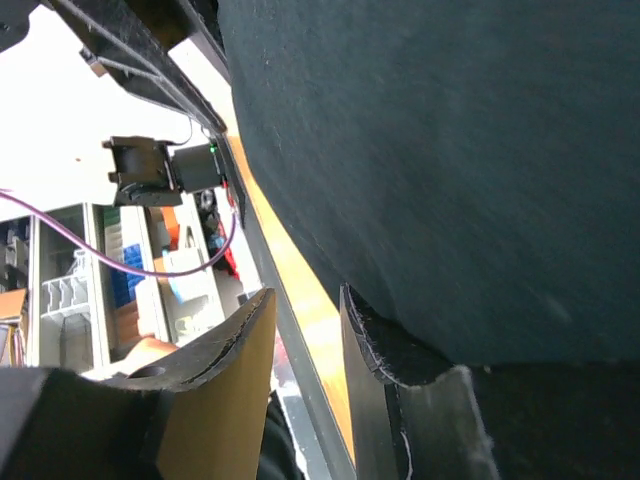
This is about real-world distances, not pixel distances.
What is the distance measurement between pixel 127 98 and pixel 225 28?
0.650m

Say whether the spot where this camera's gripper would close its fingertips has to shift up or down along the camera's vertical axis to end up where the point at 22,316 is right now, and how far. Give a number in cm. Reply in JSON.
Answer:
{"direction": "down", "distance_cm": 46.7}

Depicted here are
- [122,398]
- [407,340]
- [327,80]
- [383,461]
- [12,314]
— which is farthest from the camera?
[12,314]

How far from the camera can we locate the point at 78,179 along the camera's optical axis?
1.506 feet

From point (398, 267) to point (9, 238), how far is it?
3.483m

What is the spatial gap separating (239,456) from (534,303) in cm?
6.7

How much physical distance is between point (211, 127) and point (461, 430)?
20.9cm

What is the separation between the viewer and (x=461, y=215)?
0.265 feet

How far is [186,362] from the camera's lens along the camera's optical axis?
3.12 inches

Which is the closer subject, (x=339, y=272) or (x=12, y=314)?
(x=339, y=272)

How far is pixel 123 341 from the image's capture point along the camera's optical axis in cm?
259.3

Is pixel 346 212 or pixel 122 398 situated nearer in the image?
pixel 122 398

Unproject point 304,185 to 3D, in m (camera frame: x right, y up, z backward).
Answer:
(-0.007, 0.024, -0.169)

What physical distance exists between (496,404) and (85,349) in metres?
3.165

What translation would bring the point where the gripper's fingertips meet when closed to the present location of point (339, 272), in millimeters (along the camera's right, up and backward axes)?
(12, 7, -13)

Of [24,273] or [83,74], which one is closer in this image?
[83,74]

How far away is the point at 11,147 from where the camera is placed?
41.9 cm

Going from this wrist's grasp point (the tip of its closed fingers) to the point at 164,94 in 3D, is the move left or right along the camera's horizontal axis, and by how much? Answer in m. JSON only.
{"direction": "left", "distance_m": 0.081}

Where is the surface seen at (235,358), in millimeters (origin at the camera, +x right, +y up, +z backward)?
(-18, -24, -82)

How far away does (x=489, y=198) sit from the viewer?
7.2cm

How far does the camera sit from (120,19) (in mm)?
183

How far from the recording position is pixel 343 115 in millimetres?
116

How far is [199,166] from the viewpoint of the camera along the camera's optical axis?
1.724ft

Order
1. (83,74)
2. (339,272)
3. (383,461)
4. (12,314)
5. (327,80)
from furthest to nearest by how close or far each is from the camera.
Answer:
(12,314) → (83,74) → (339,272) → (327,80) → (383,461)

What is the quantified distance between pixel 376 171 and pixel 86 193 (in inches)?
18.98

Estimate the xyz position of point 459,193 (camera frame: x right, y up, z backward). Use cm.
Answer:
(2.8, 1.0, -7.9)

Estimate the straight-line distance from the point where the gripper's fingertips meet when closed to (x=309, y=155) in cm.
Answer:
5.3
